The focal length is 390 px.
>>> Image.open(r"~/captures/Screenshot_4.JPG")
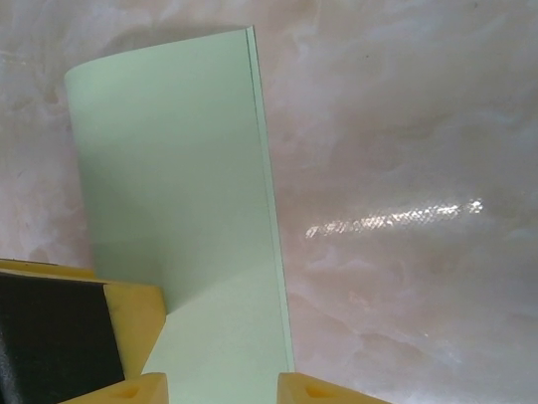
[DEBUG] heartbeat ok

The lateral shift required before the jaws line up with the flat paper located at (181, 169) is 18 millimeters to the left.
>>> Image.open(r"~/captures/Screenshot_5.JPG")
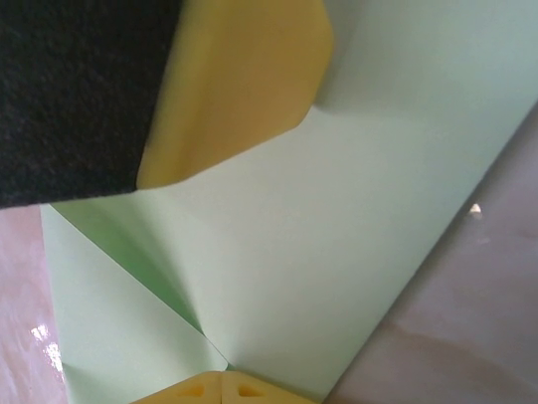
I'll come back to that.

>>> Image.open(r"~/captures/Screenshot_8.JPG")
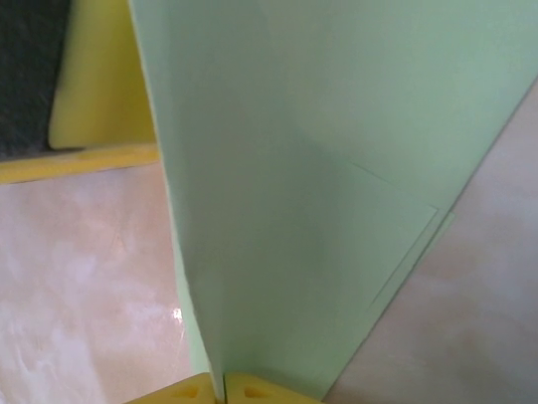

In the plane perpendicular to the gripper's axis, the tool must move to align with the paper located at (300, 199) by 18 millimeters to the right and 42 millimeters up.
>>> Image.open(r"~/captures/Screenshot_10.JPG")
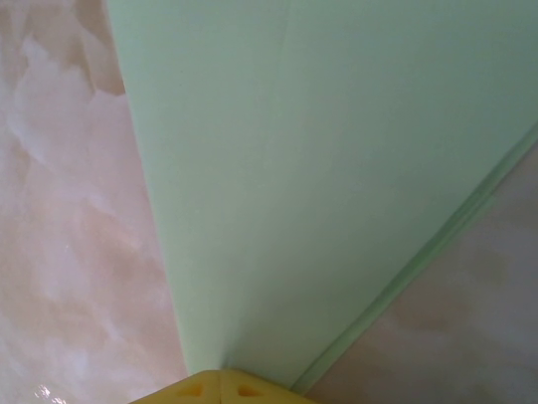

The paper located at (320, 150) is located 59 millimeters from the end effector's fingertips.
